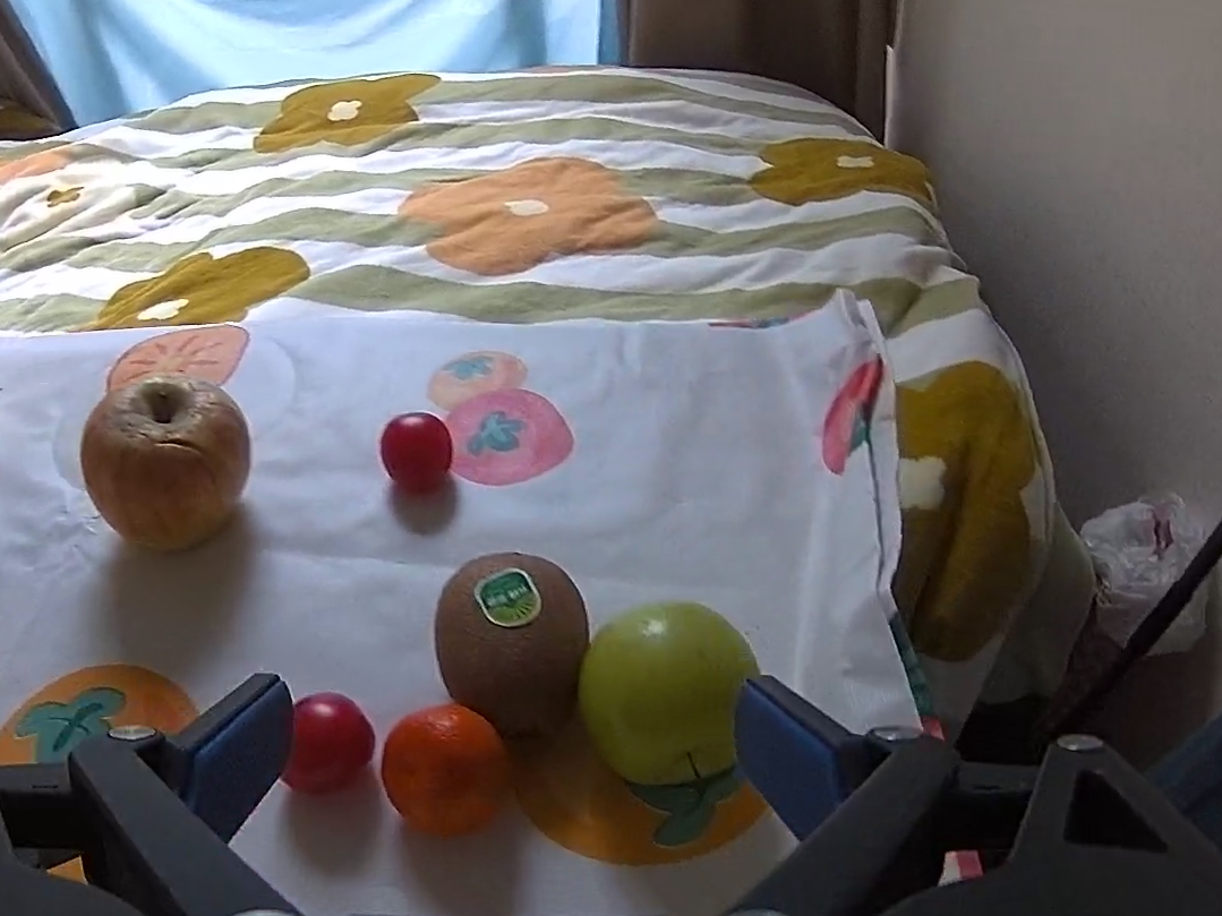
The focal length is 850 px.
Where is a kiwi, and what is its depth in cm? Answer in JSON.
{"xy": [513, 642], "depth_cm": 25.0}
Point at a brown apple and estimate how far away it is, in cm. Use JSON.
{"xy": [164, 461], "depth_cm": 29.6}
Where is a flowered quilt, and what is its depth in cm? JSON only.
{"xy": [496, 223], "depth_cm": 88.6}
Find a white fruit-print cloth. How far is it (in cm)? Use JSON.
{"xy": [325, 572], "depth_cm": 32.0}
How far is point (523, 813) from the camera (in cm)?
24.3
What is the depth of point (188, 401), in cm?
31.5
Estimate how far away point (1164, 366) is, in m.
0.632
